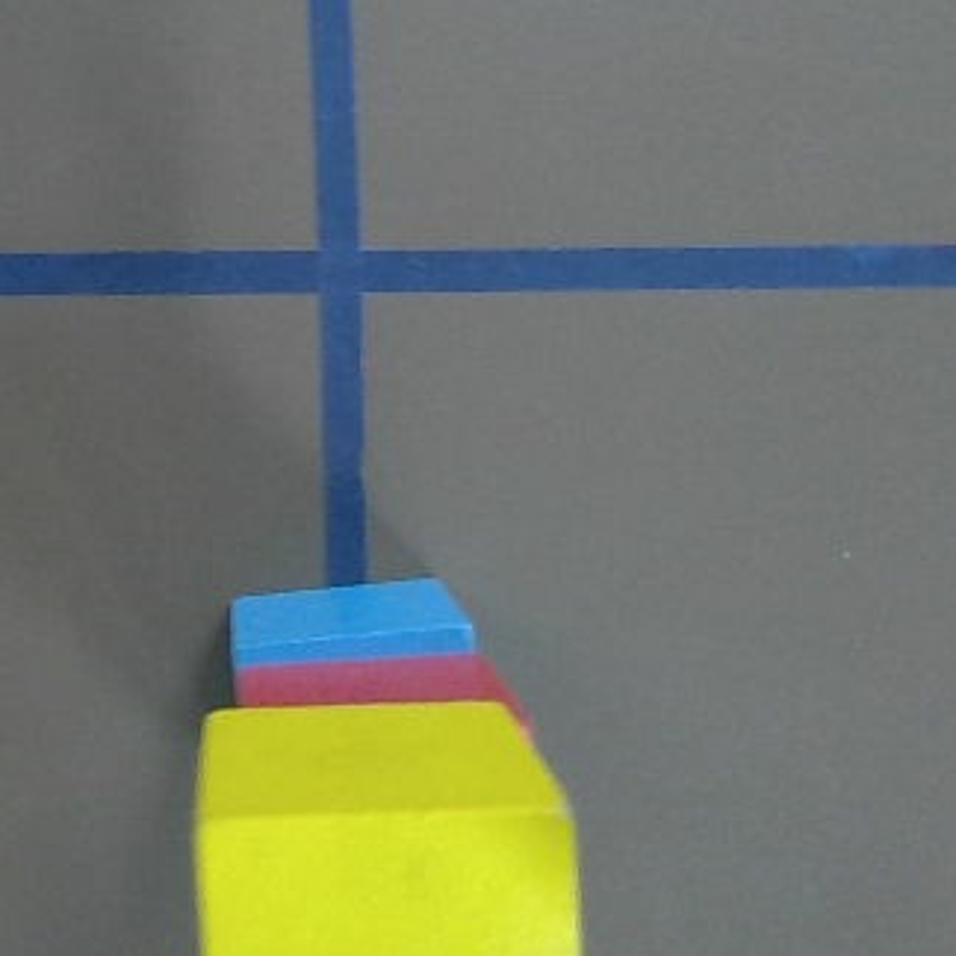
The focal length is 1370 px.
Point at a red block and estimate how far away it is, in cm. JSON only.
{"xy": [455, 674], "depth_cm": 26.4}
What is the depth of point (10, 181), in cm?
31.2
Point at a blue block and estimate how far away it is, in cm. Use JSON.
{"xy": [355, 621], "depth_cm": 28.4}
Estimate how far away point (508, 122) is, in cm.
31.6
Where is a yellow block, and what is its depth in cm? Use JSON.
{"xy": [382, 848], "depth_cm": 18.5}
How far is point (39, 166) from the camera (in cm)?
31.2
